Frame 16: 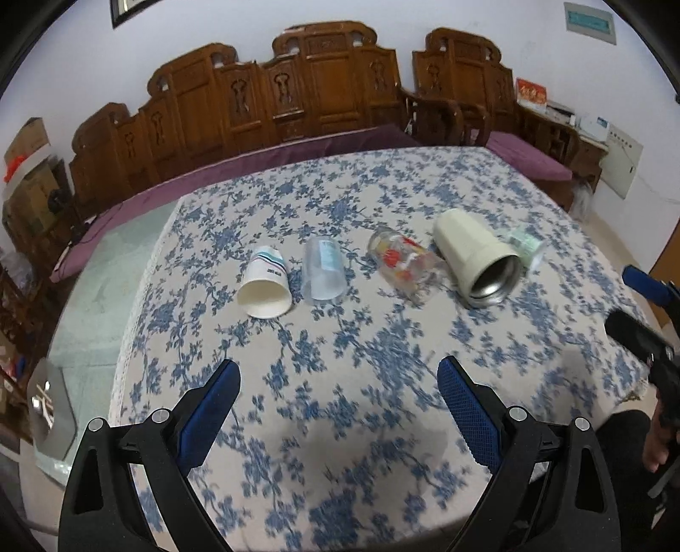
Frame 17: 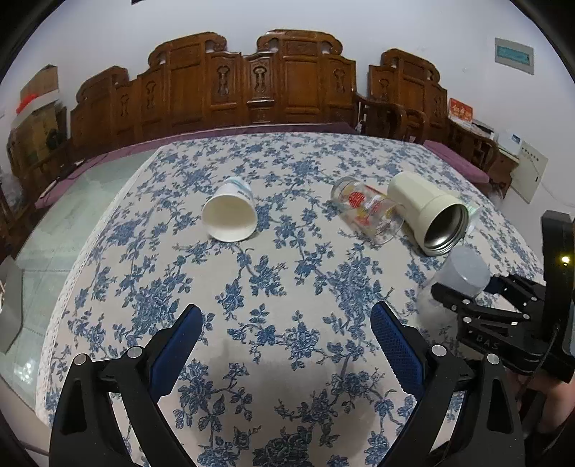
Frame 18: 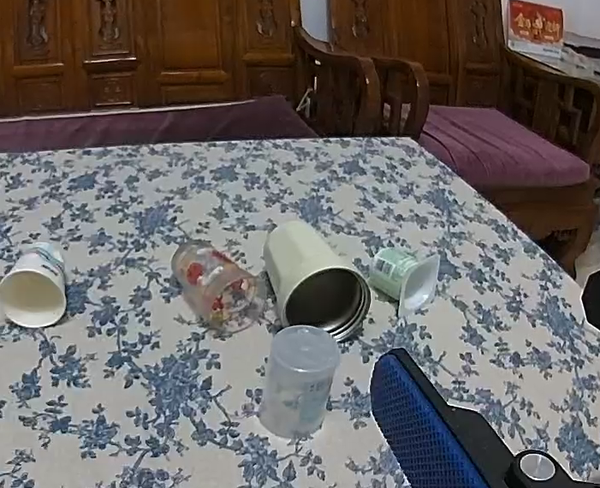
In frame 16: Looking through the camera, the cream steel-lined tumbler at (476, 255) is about 27.8 centimetres away.
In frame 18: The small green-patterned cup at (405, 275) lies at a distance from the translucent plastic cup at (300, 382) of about 21.7 centimetres.
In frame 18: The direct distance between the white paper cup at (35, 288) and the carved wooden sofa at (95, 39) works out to 118.4 centimetres.
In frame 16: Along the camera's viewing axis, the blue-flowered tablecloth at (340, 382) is 27.8 centimetres out.
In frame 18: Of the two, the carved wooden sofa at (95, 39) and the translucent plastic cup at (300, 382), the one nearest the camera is the translucent plastic cup.
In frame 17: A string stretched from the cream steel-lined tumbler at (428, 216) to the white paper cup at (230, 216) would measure 25.4 centimetres.
